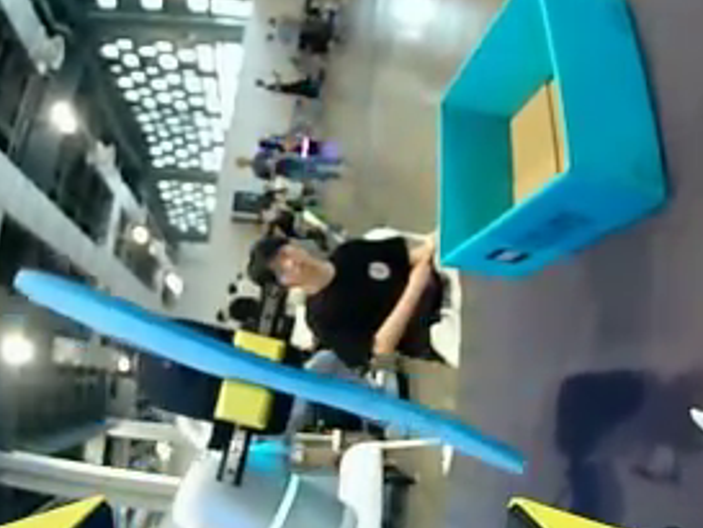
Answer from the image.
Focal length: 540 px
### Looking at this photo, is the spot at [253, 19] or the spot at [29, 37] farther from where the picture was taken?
the spot at [253, 19]

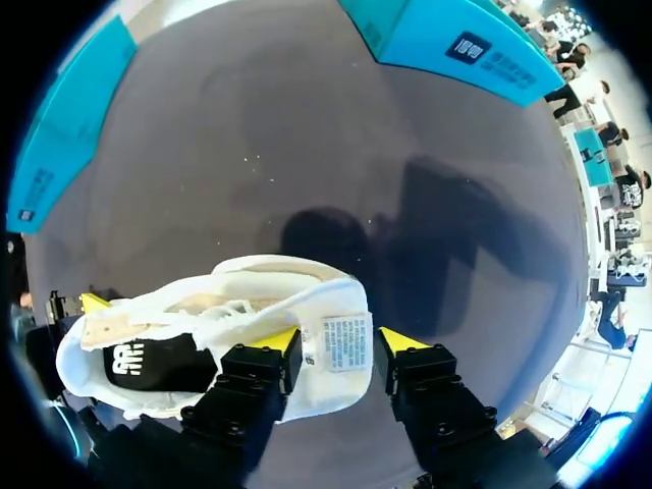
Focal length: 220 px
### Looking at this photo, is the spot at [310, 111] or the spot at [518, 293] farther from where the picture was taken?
the spot at [518, 293]

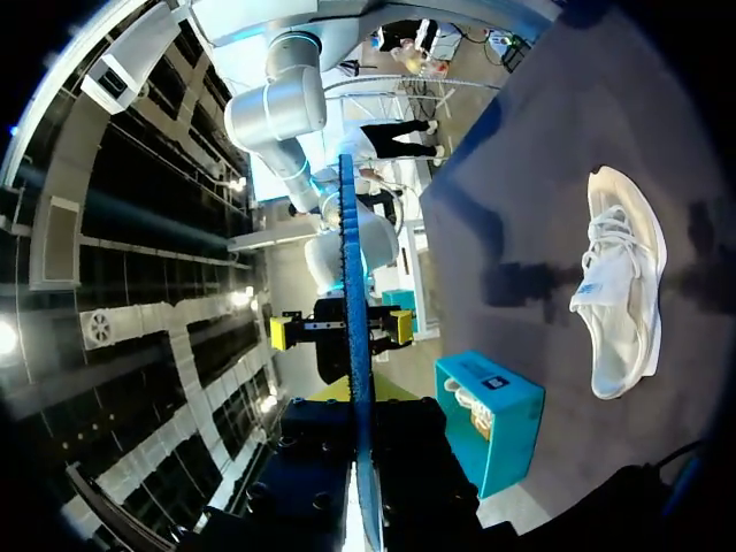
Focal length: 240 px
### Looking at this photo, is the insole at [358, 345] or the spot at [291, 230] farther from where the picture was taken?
the spot at [291, 230]

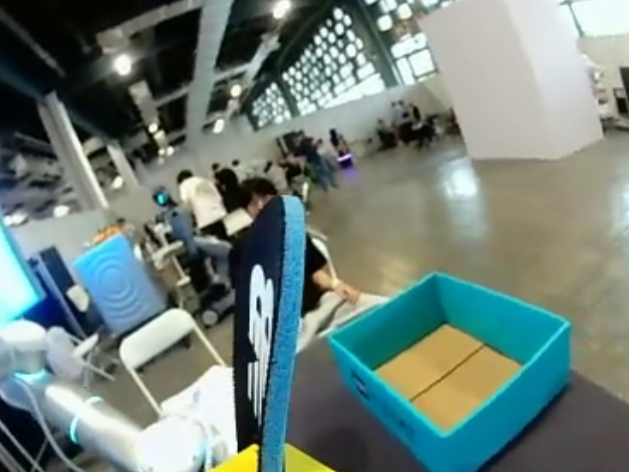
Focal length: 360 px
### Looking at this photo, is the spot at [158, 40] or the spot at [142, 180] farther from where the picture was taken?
the spot at [142, 180]

